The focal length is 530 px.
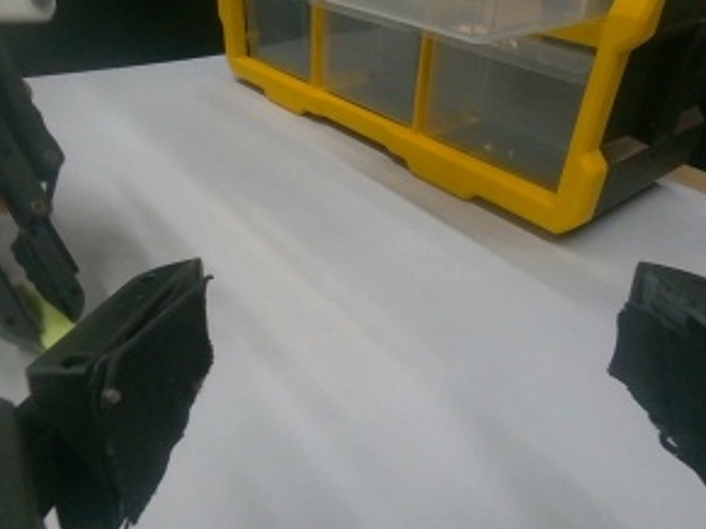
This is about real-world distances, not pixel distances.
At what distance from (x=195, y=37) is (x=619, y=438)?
23.12 inches

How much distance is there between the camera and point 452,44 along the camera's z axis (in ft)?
1.053

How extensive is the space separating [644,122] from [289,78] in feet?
0.956

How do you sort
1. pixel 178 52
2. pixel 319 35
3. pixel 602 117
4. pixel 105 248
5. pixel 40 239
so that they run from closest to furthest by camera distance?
pixel 40 239 → pixel 602 117 → pixel 105 248 → pixel 319 35 → pixel 178 52

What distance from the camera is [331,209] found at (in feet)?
1.084

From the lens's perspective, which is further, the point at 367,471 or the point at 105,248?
the point at 105,248

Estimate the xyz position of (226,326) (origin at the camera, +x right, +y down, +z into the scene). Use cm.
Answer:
(-5.7, 2.8, 23.9)

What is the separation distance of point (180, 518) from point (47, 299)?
0.344 feet

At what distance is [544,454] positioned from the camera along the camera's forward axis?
0.622 feet

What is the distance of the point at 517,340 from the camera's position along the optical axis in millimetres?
239

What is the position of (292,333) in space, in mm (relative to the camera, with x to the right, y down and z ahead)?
(-27, 31, 237)

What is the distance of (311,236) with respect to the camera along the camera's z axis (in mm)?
305

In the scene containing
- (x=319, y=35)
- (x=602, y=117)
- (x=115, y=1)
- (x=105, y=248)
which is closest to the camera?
(x=602, y=117)

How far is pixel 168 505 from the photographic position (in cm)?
16.9

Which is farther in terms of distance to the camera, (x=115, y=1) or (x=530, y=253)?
(x=115, y=1)

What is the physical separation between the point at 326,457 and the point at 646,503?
0.109m

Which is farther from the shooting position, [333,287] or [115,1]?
[115,1]

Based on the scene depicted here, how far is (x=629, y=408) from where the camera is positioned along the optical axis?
0.685 ft

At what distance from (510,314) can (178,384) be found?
0.199 meters

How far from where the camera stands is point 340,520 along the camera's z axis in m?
0.167

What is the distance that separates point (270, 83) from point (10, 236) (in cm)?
26.7

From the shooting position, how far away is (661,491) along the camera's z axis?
0.179 metres

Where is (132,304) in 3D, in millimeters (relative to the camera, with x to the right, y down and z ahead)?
(-34, 6, 81)
